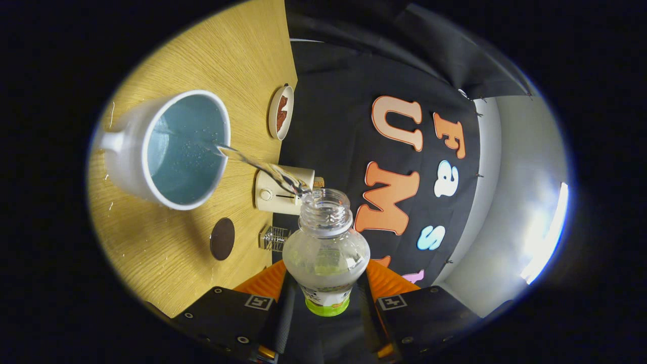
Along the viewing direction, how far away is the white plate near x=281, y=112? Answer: Depth: 46.5 cm.
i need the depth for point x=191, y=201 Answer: Around 7.4 cm.
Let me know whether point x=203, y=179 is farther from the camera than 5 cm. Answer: yep
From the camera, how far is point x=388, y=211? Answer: Depth: 72.2 cm.
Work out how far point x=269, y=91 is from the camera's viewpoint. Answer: 35.1 cm, roughly.
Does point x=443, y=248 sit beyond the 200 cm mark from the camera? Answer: nope
